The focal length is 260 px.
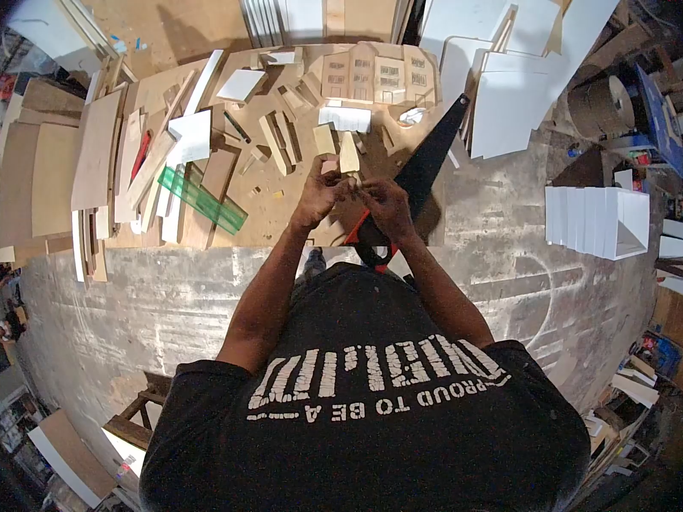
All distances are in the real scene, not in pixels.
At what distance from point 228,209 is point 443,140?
1.831 ft

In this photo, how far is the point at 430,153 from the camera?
578 mm

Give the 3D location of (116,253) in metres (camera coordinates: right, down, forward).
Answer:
(-1.789, -0.008, 1.513)

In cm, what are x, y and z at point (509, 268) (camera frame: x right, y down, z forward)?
(111.8, 8.8, 149.7)

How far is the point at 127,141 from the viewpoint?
52.2 cm

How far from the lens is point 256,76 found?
48.1 cm

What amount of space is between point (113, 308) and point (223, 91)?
2192 millimetres

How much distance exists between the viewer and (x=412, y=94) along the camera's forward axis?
532mm

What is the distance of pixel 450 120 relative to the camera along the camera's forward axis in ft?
1.849

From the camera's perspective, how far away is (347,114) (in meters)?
0.556

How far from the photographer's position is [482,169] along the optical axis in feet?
4.466

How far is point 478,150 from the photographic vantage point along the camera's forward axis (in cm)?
128.6

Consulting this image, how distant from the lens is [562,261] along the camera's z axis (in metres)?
1.561

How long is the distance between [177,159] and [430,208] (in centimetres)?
63.5

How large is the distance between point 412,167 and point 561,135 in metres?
1.771

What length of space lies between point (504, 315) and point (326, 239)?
5.189 feet

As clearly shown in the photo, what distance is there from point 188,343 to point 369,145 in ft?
5.848

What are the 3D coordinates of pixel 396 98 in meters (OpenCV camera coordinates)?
(0.131, -0.376, 0.537)
